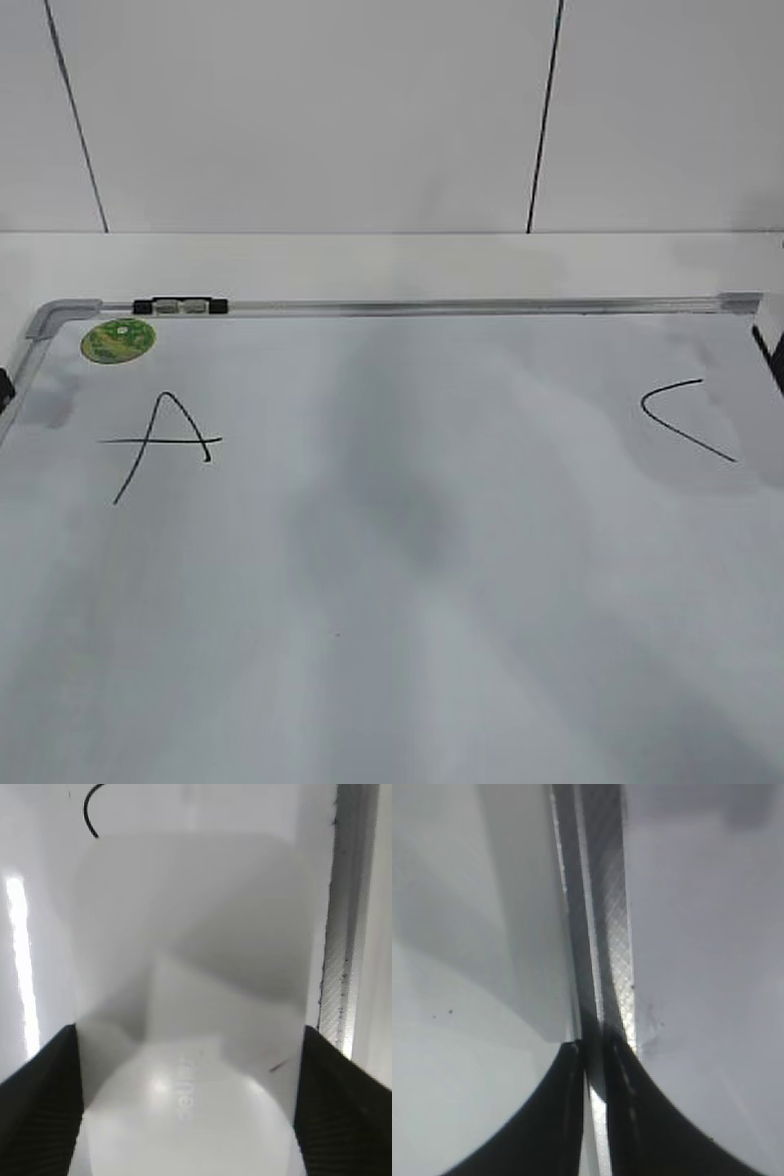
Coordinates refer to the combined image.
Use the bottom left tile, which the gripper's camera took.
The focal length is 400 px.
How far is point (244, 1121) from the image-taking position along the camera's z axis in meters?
0.122

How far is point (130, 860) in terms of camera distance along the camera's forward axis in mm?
102

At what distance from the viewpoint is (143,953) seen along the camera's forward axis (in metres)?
0.108

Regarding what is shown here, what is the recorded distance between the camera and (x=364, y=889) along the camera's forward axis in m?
0.206

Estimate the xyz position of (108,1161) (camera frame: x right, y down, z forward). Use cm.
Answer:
(-2.7, 5.6, 12.7)

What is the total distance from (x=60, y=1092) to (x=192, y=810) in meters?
0.160

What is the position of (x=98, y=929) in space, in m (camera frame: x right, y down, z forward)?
(-0.026, -0.013, 0.107)

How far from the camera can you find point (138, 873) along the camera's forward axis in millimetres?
103

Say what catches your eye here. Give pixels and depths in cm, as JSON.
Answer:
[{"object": "eraser", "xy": [189, 1103], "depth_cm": 12.1}]

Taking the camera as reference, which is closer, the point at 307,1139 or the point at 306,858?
the point at 307,1139

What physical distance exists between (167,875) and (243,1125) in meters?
0.077

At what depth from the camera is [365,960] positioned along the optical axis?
0.218m

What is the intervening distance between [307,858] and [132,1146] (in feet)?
0.510

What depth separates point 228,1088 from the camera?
0.118 meters

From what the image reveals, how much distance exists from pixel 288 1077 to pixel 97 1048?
0.177 ft

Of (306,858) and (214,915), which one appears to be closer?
(214,915)

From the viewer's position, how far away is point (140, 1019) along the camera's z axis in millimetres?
112

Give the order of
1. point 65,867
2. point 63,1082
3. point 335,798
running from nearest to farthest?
point 63,1082, point 335,798, point 65,867
